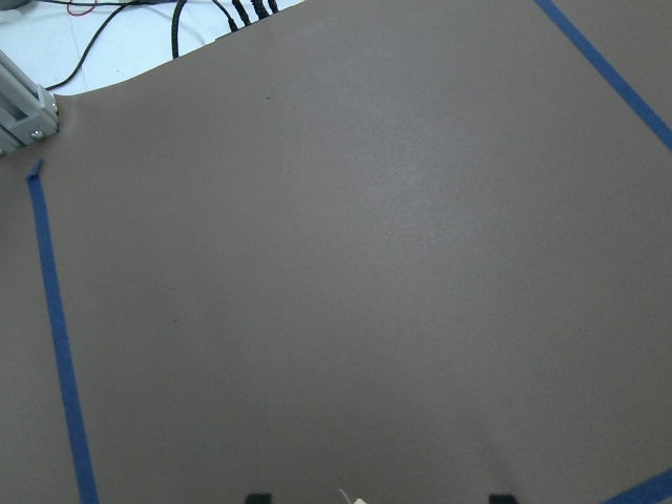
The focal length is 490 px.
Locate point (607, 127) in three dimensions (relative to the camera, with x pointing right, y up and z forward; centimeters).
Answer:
(17.3, 7.9, 31.0)

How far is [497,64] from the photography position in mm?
344

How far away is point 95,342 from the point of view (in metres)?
0.305

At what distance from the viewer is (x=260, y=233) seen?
318mm

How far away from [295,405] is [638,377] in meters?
0.181

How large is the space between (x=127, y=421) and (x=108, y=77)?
1.399 ft

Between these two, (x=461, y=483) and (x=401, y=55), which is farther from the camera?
(x=401, y=55)

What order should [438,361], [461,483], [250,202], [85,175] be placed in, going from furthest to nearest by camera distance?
[85,175] → [250,202] → [438,361] → [461,483]

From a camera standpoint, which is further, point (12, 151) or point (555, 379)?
point (12, 151)

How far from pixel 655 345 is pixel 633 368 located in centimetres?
1.7

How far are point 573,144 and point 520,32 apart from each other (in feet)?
0.336

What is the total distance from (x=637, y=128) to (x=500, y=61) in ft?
0.332

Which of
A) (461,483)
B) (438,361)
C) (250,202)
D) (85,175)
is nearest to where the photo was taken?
(461,483)

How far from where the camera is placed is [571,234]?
0.285m

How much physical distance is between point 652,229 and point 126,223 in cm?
33.4

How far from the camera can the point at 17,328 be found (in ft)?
1.043

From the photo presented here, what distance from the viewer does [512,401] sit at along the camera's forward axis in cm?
25.4

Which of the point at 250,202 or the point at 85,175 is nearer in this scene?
the point at 250,202

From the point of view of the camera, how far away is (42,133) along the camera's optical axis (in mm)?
369

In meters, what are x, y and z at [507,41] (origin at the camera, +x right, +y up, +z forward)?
(0.123, 0.151, 0.350)

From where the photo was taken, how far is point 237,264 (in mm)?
312

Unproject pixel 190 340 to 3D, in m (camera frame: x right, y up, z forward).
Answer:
(-0.089, -0.055, 0.296)

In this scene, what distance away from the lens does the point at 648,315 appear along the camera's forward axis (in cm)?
26.0
